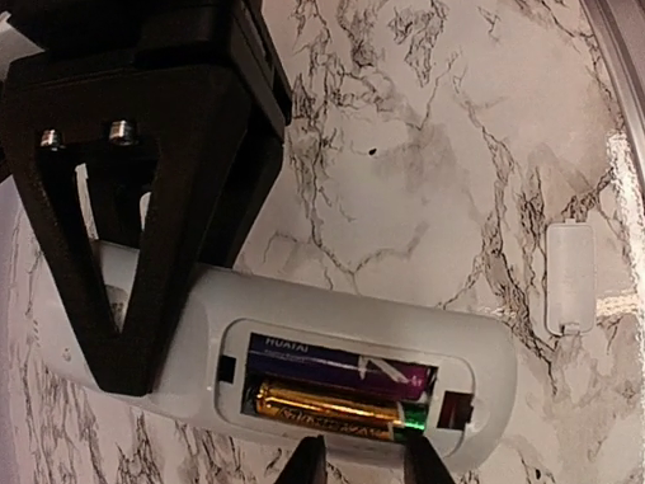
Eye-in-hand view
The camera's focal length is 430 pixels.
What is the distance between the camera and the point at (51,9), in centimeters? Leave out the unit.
6.6
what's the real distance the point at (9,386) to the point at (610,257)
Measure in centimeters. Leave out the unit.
68.1
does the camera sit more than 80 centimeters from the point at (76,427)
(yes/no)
no
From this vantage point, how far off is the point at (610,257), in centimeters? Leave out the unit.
19.3
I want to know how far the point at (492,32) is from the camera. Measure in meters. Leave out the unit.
0.245
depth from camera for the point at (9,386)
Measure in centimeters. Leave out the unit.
46.9
